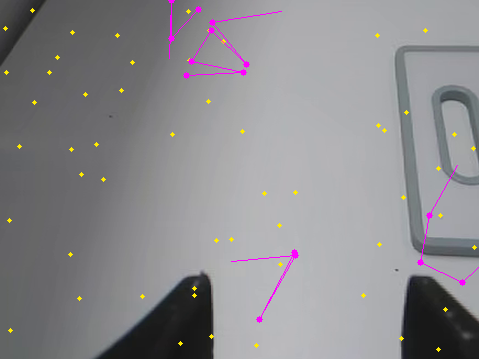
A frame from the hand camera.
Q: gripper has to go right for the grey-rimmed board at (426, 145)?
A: Yep
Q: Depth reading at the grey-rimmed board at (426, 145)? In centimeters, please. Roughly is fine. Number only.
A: 44
